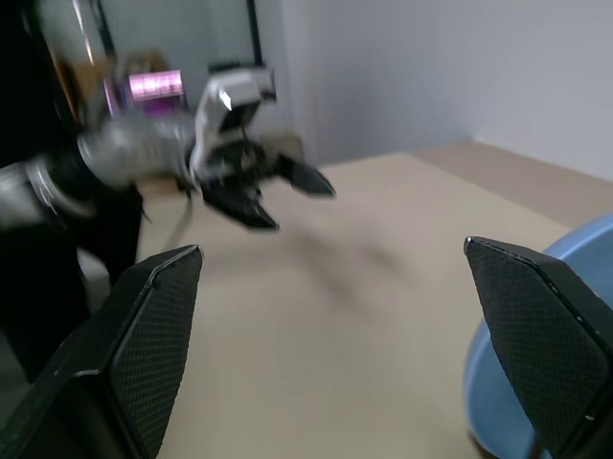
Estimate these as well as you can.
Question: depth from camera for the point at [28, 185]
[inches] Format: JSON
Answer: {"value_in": 15.0}

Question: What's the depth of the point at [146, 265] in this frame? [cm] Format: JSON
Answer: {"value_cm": 7.9}

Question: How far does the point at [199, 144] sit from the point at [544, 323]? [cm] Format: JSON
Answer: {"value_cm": 30.6}

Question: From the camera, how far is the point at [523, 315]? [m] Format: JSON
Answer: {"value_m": 0.076}

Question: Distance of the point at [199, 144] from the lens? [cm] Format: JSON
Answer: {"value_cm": 33.0}

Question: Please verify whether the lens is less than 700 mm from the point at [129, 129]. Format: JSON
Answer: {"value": true}

